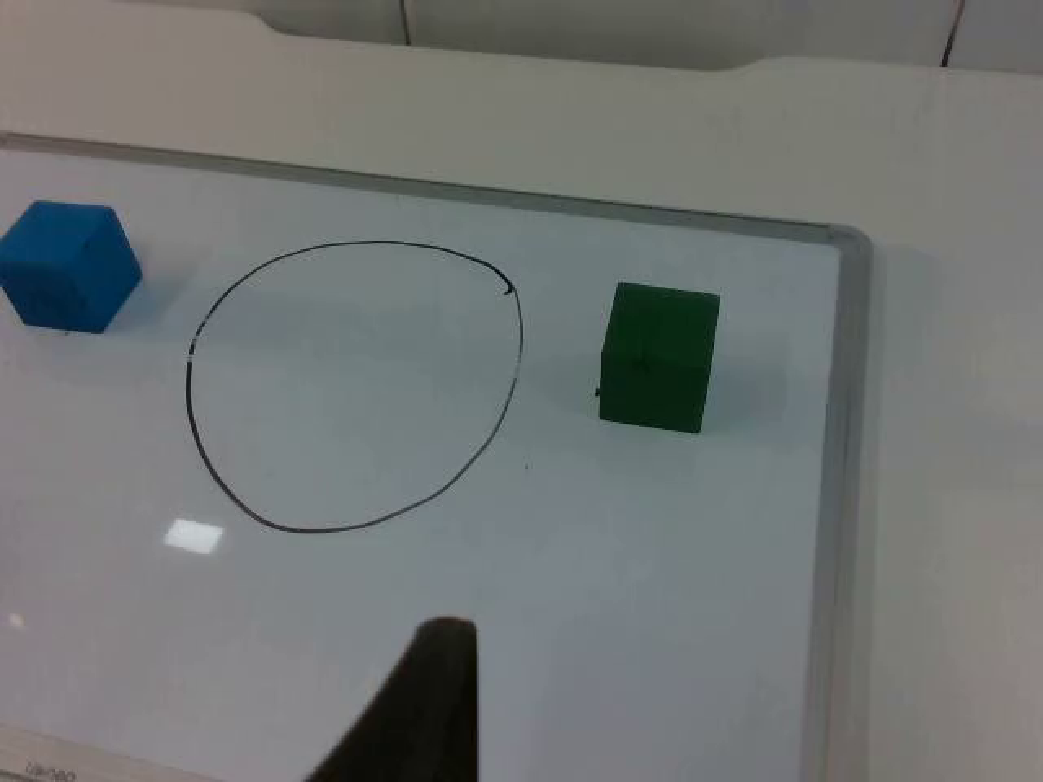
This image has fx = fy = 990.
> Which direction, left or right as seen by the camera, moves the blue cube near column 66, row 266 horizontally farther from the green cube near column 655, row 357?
Left
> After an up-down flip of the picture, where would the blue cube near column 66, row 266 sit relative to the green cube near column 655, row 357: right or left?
Left
